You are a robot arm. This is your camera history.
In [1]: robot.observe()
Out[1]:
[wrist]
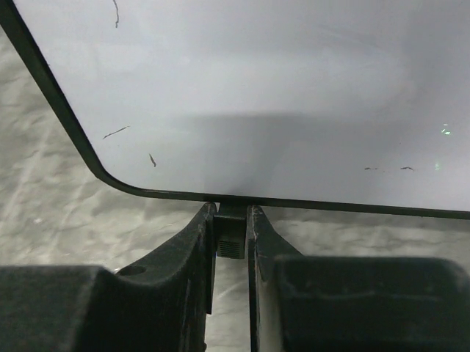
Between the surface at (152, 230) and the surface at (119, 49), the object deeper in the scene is the surface at (152, 230).
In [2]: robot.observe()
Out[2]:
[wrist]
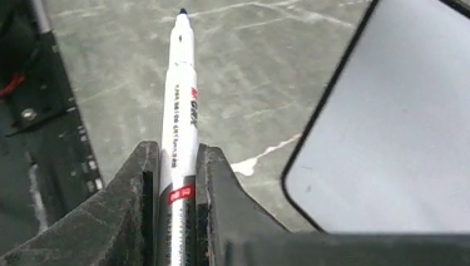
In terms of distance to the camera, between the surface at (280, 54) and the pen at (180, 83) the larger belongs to the surface at (280, 54).
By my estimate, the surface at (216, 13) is 58.5cm from the camera.
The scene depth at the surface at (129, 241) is 8.8cm.
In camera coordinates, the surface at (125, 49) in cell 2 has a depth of 58.7cm.
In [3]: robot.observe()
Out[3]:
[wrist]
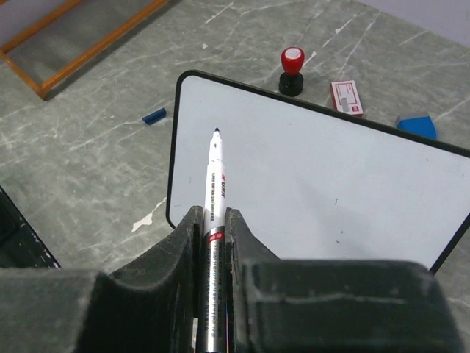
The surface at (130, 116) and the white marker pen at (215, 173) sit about 44.3cm from each other.
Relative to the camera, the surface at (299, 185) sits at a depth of 32.3cm.
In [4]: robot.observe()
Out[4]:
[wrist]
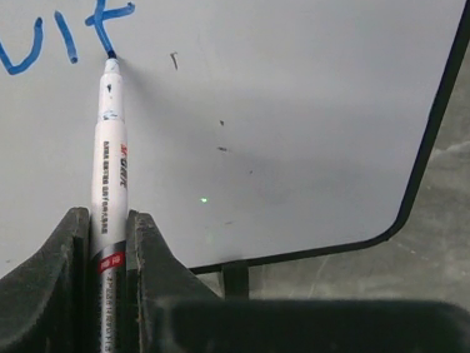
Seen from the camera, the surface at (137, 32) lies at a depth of 17.7cm.
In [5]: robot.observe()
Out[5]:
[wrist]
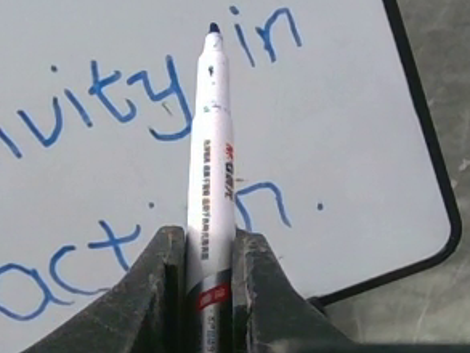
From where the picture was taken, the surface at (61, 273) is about 34.1cm away.
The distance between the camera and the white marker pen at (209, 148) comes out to 15.6cm.
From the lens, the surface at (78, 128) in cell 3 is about 55.6cm away.
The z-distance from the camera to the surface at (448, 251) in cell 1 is 16.0cm.
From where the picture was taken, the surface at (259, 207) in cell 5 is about 32.8cm away.
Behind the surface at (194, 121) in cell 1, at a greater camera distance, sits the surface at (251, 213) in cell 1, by 2.8cm.
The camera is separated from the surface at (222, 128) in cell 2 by 52.7cm.
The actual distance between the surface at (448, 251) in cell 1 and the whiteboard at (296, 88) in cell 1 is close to 13.2cm.
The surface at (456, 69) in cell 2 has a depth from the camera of 32.7cm.
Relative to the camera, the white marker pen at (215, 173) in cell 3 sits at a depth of 16.1cm.
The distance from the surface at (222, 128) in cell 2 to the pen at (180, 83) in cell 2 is 36.9cm.
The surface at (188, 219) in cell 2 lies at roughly 12.3cm from the camera.
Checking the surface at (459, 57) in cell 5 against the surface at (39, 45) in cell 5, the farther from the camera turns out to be the surface at (459, 57) in cell 5.
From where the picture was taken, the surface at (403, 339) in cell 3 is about 3.1cm away.
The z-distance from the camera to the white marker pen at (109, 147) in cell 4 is 15.1cm.
